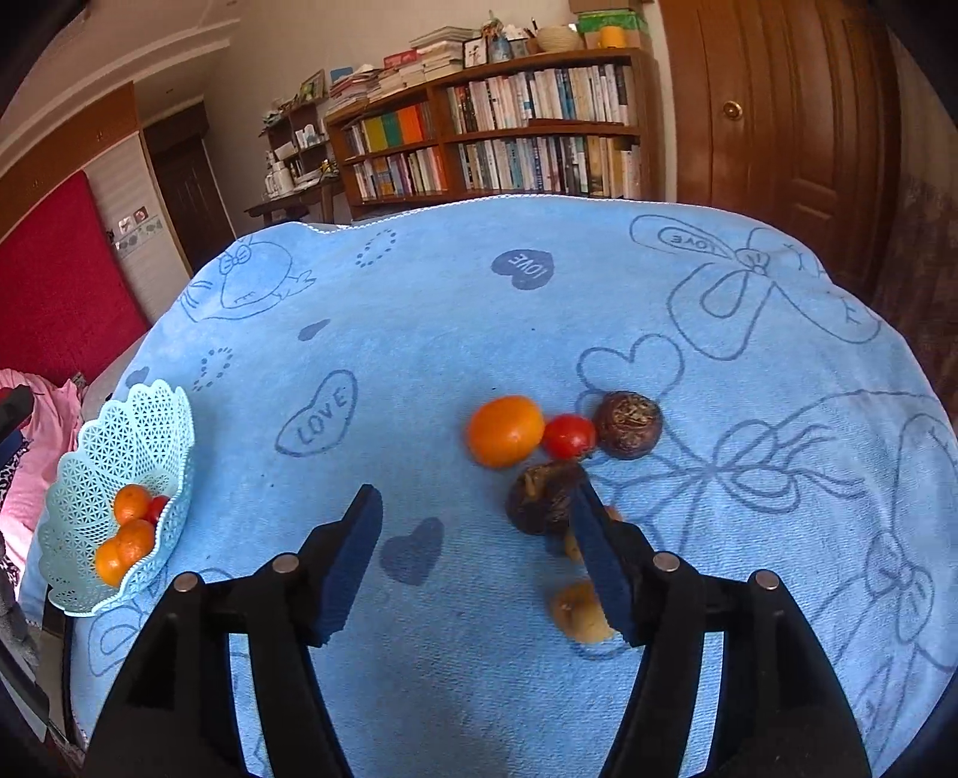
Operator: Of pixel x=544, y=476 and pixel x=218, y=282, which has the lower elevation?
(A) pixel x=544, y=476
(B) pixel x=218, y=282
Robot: A
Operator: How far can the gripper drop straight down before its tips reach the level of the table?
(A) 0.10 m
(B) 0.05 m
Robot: B
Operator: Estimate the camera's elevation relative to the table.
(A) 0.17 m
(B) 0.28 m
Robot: A
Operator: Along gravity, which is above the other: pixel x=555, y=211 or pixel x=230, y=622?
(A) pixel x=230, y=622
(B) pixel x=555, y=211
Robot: A
